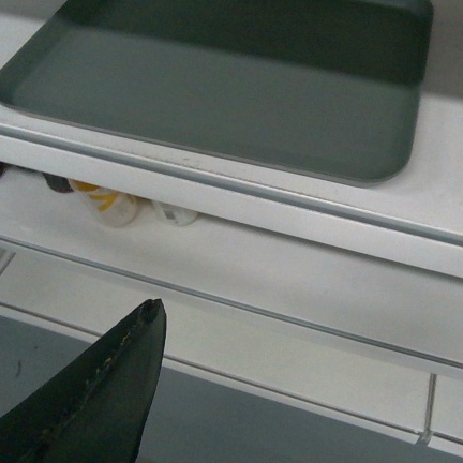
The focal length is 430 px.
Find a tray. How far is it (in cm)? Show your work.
Pixel: (226, 66)
Opposite edges: (44, 24), (419, 94)
Span in the image = sqrt((419 - 44)^2 + (94 - 24)^2) = 381 px
Physical span: about 35.1 cm
Distance = focal length * physical span / span in the image = 430 * 35.1 / 381 = 39.6 cm
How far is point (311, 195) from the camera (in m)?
0.307
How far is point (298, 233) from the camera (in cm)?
31.8
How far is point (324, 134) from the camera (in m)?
0.335
